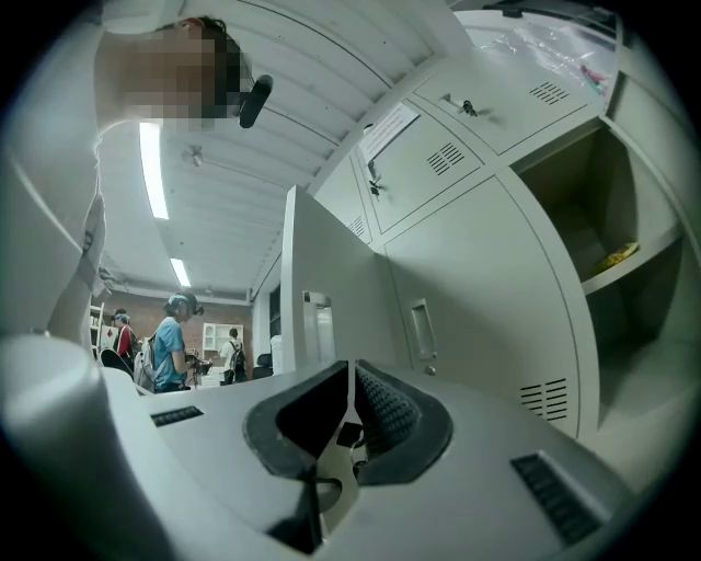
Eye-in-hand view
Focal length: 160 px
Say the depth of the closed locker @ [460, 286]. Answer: From where the picture was taken, the closed locker @ [460, 286] is about 9.0 inches away.
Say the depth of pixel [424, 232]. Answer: From where the picture was taken, pixel [424, 232] is about 11.3 inches away.
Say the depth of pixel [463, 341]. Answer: From where the picture was taken, pixel [463, 341] is about 8.3 inches away.
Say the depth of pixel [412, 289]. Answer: From where the picture was taken, pixel [412, 289] is about 11.5 inches away.
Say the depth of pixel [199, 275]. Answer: From where the picture was taken, pixel [199, 275] is about 117.1 inches away.
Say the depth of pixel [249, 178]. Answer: From where the picture was taken, pixel [249, 178] is about 57.1 inches away.
